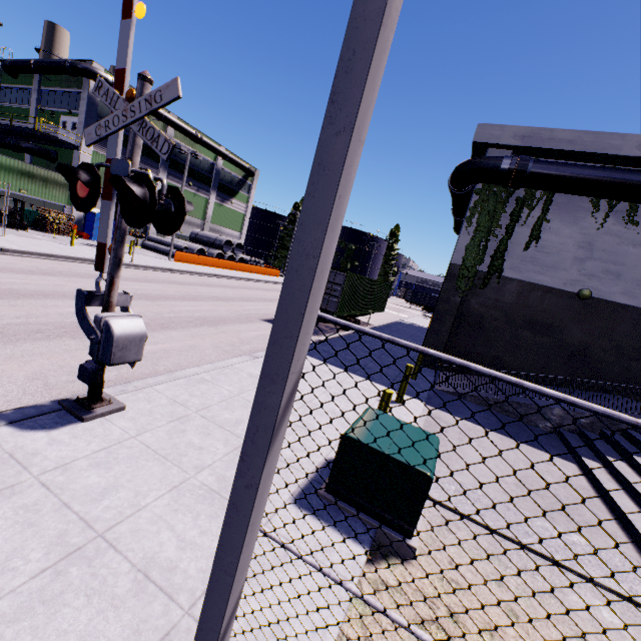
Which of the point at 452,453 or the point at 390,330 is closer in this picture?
the point at 452,453

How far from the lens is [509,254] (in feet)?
45.9

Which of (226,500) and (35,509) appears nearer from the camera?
(35,509)

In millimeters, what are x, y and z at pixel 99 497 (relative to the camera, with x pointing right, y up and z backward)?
(-2599, -2080, -3771)

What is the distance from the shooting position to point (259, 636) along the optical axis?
284cm

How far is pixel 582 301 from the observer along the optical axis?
13.0 meters

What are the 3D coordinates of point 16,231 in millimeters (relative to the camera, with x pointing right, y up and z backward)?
(-22007, 6417, -23203)

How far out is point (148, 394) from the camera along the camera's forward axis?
20.6ft

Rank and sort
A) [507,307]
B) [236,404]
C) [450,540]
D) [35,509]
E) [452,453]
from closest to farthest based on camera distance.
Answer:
[35,509] < [450,540] < [236,404] < [452,453] < [507,307]

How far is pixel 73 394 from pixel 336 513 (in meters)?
5.31

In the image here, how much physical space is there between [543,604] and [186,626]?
4.39 m

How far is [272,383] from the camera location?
1.80m

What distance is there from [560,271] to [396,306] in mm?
44734

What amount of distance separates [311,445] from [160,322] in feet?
28.0

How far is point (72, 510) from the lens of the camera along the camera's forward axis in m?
3.53

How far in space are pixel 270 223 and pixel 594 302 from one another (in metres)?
67.8

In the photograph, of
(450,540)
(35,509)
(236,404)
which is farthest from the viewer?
(236,404)

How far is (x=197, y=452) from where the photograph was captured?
5004 mm

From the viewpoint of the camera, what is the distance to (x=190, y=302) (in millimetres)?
16344

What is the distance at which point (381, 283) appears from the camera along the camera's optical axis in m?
23.4

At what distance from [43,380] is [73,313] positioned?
4.92 meters

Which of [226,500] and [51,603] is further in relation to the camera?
[226,500]

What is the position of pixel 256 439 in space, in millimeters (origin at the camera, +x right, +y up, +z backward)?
(-369, -688, -1857)
